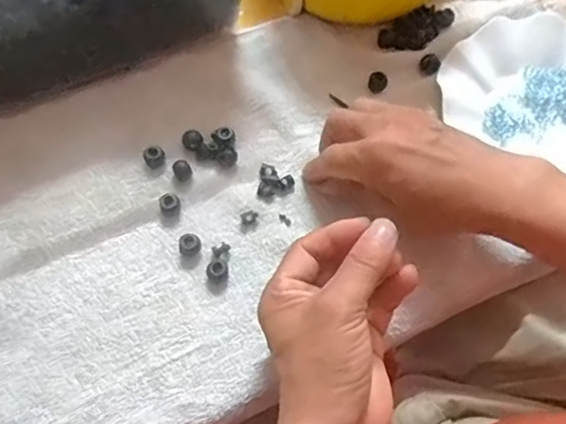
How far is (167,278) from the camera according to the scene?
39.1 centimetres

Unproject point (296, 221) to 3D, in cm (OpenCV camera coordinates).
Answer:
(1.0, 0.7, 41.5)

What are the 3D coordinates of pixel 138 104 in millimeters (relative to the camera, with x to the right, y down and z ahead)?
(-113, -84, 454)

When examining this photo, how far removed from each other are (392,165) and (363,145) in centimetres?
2.2

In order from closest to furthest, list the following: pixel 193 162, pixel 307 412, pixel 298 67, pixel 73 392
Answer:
pixel 307 412 → pixel 73 392 → pixel 193 162 → pixel 298 67

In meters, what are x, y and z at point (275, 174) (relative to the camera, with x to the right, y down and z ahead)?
(-0.006, -0.028, 0.428)

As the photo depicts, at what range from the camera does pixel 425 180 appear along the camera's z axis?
352mm

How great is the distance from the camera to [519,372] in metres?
0.430

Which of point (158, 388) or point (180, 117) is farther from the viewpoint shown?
point (180, 117)

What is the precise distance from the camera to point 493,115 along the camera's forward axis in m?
0.457

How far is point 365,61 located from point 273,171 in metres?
0.133

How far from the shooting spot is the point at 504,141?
1.477ft

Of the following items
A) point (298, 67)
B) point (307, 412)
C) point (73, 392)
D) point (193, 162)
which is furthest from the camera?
point (298, 67)

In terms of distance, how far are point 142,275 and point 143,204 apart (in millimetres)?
55

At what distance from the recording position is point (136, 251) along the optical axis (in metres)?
0.400

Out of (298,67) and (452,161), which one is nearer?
(452,161)

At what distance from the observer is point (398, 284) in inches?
13.54

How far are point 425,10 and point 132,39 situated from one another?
24.9cm

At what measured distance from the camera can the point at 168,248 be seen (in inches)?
15.85

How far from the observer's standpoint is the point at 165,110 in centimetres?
45.2

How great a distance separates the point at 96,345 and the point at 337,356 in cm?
16.9

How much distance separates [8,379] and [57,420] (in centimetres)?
4.2

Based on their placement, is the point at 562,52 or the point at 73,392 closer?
the point at 73,392
